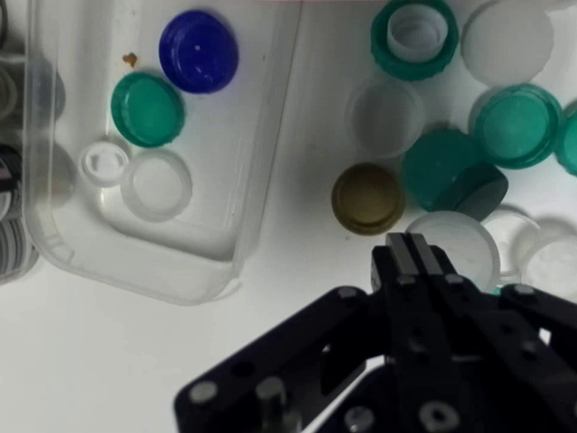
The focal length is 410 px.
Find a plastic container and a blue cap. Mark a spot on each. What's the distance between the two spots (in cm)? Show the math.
Plastic container: at (217, 157), depth ≈ 23.9 cm
Blue cap: at (198, 52), depth ≈ 21.9 cm
Gap in the image plane ≈ 5.3 cm
Depth gap = 23.9 − 21.9 = 2.0 cm
Distance = √(gap in the image plane² + depth gap²) = √(5.3² + 2.0²) = 5.7 cm
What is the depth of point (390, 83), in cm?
21.2
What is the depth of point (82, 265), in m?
0.224
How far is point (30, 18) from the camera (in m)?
0.226
